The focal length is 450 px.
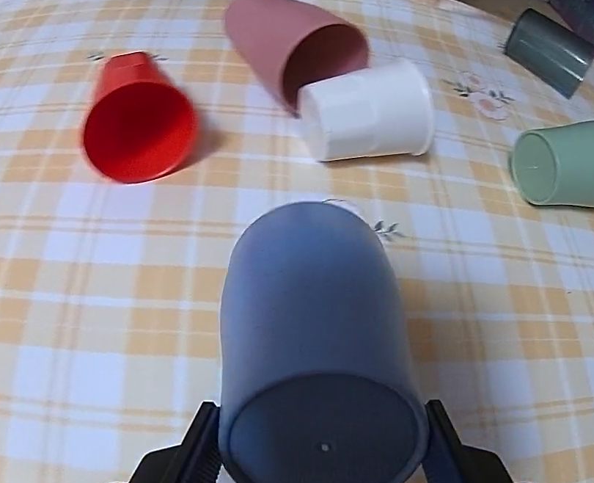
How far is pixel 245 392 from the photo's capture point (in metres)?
0.094

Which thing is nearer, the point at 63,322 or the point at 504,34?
the point at 63,322

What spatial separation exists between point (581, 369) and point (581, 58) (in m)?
0.340

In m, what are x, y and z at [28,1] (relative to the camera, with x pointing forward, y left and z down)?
(0.389, 0.300, -0.277)

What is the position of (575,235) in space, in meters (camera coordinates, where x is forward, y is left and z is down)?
(0.294, -0.208, -0.010)

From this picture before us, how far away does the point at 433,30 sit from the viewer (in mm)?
437

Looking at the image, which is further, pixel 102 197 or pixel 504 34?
pixel 504 34

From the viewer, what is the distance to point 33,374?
18.4 cm

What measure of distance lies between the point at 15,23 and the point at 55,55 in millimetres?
110

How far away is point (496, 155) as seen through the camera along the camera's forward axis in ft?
1.076

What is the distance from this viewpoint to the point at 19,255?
0.716ft

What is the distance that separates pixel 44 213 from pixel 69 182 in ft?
0.086

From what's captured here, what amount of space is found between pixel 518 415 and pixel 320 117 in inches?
7.85

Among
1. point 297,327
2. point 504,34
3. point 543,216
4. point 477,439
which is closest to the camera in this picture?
point 297,327

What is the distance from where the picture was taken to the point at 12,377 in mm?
181

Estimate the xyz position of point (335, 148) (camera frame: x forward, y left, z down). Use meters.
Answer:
(0.264, -0.022, -0.055)

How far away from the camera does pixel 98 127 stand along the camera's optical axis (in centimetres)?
23.5

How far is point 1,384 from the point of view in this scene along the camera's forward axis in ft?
0.583

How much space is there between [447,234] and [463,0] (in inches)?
20.27

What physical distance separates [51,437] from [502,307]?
0.252 meters

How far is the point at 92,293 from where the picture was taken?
21.3 cm

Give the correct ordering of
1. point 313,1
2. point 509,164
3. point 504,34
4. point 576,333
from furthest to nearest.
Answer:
1. point 504,34
2. point 313,1
3. point 509,164
4. point 576,333

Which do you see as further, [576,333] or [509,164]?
[509,164]
